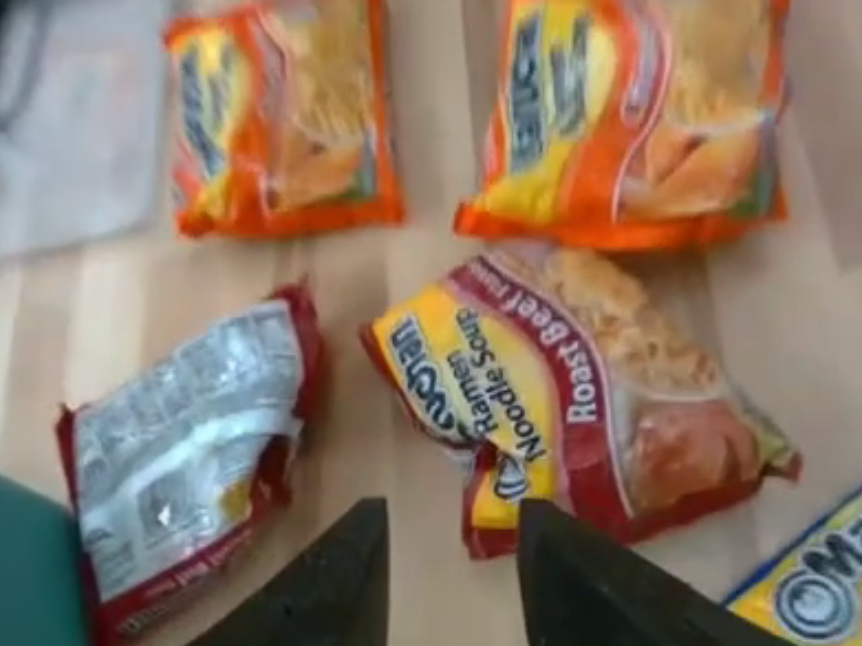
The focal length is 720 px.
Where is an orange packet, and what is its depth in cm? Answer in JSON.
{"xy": [283, 153], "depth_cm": 33.1}
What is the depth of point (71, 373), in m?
0.369
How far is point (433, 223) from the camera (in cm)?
32.5
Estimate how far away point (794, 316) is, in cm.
26.3
